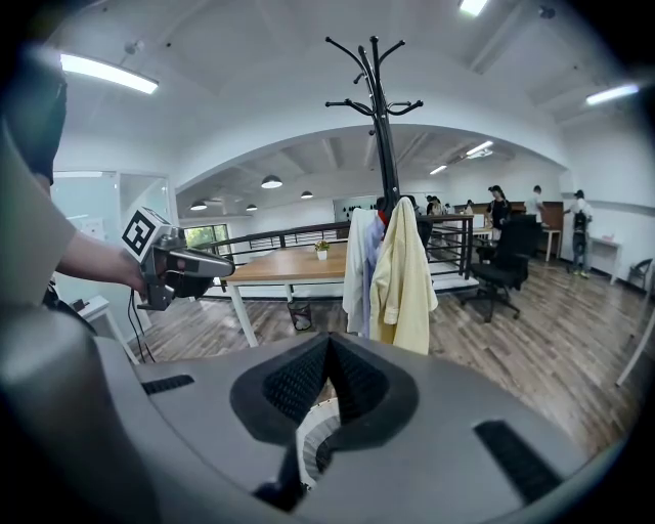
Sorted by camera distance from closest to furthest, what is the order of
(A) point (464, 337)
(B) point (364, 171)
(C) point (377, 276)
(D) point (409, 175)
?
(C) point (377, 276) < (A) point (464, 337) < (D) point (409, 175) < (B) point (364, 171)

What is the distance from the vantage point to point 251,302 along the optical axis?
2182mm

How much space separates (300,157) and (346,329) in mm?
5819

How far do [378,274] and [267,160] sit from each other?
5.925 meters

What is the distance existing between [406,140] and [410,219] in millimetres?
5485

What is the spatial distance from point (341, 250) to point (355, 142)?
4.856 metres

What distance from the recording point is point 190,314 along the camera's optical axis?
6.189 ft

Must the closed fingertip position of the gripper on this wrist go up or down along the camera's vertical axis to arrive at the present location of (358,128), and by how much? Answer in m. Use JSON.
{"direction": "up", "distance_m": 1.619}

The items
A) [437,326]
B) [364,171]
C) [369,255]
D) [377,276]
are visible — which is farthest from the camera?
[364,171]

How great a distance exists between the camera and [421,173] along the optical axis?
216.87 inches

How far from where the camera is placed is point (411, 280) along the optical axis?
1.093ft

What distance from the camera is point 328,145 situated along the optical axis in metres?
4.389

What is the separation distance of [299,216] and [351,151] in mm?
3585

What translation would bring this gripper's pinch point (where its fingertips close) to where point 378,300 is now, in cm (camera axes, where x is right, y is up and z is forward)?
(13.0, -5.1, 26.4)

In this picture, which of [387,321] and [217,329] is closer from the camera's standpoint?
[387,321]

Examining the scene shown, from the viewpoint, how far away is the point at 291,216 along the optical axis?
7055 mm

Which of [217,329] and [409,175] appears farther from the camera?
[409,175]

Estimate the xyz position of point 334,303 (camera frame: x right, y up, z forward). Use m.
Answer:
(0.066, -0.565, 1.921)

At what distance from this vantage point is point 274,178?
339.5 cm

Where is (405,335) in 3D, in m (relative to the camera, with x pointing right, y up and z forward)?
(0.192, -0.191, 0.341)

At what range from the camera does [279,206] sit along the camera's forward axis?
6.952 metres

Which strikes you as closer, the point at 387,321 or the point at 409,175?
the point at 387,321

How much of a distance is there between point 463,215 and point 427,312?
2087mm

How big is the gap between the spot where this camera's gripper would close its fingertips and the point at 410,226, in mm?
316

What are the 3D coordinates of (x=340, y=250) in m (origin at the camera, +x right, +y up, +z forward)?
(0.101, 0.079, 1.375)

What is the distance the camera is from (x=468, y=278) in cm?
176.0

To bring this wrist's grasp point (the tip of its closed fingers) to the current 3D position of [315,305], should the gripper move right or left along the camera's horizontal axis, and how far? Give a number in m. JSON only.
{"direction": "left", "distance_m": 0.163}
